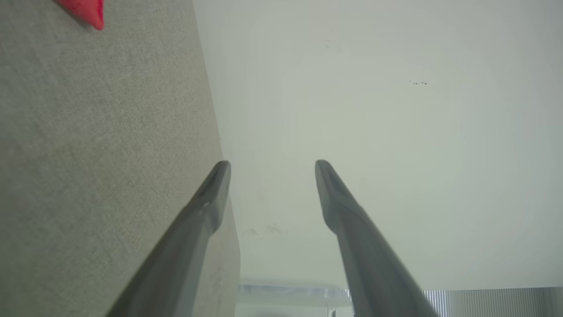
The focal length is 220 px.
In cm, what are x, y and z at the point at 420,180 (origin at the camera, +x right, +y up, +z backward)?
(49.2, -10.0, -74.0)

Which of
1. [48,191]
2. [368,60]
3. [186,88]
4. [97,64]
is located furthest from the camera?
[368,60]

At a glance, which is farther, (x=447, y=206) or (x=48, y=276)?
(x=447, y=206)

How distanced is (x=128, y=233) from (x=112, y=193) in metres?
0.04

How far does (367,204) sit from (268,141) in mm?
454

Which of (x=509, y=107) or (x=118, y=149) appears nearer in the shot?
(x=118, y=149)

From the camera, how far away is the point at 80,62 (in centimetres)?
13.5

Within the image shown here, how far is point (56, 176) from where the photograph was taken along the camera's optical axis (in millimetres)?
122

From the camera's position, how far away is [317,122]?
0.64 m

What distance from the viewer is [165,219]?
23.1 centimetres

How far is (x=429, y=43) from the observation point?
511 millimetres

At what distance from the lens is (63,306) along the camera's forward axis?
0.418 ft

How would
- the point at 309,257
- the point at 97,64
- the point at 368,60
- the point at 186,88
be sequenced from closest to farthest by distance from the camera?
the point at 97,64
the point at 186,88
the point at 368,60
the point at 309,257

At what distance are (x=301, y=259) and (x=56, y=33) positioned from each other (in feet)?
3.66

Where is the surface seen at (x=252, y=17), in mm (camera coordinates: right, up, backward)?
(-62, 310, -495)

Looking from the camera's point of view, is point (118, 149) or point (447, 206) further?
point (447, 206)

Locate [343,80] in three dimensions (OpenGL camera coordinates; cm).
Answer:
(16.9, 18.9, -57.1)

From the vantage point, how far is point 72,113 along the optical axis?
0.428 ft

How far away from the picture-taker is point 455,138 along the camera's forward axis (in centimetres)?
64.8

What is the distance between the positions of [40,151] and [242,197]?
729 millimetres

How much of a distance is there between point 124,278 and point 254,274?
3.487 feet

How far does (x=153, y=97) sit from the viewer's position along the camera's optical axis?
0.691ft

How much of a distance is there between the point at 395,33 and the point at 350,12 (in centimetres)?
12.0
